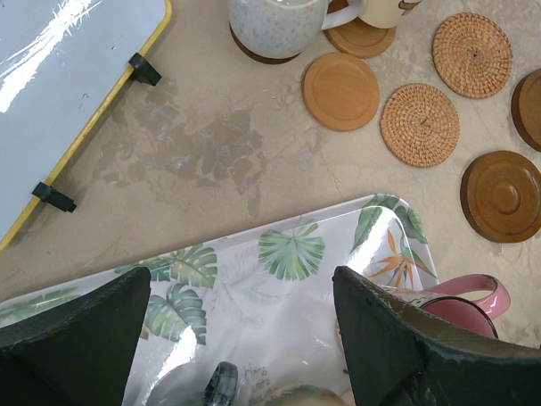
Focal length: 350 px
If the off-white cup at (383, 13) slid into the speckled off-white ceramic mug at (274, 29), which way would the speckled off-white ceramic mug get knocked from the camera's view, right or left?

Left.

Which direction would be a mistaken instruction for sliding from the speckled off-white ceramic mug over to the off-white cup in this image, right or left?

Left.

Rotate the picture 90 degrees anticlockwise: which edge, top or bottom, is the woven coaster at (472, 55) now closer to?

Top.

